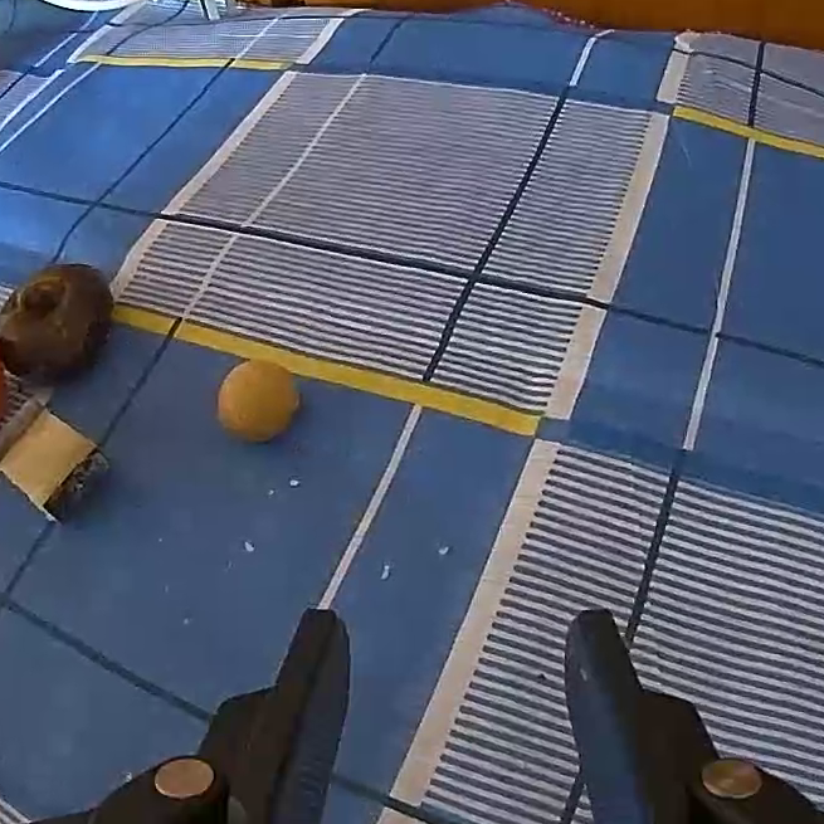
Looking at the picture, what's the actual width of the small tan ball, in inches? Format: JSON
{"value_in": 1.0}
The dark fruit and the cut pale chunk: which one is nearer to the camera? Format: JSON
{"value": "cut pale chunk"}
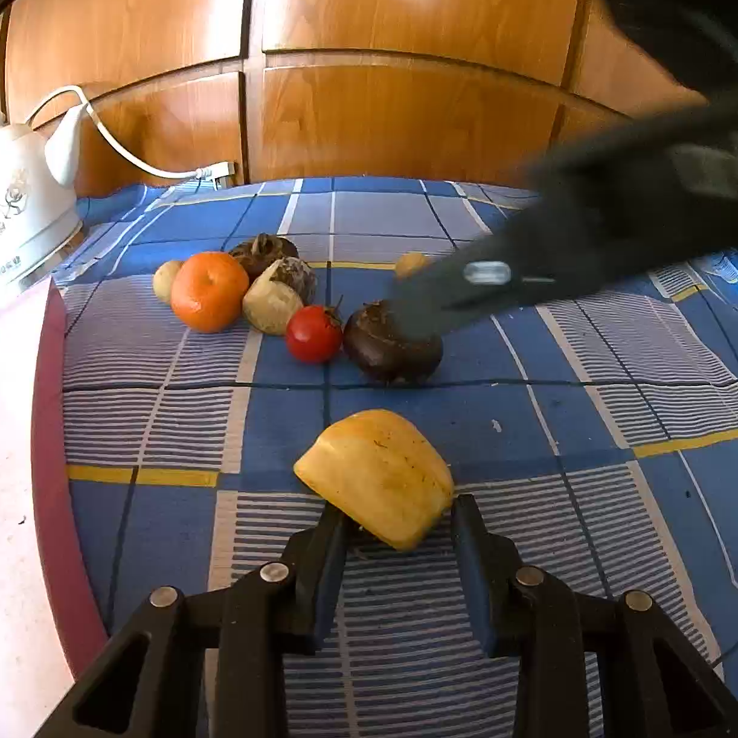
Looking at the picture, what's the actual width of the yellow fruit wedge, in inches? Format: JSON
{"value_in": 1.7}
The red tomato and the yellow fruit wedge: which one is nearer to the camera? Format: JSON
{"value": "yellow fruit wedge"}
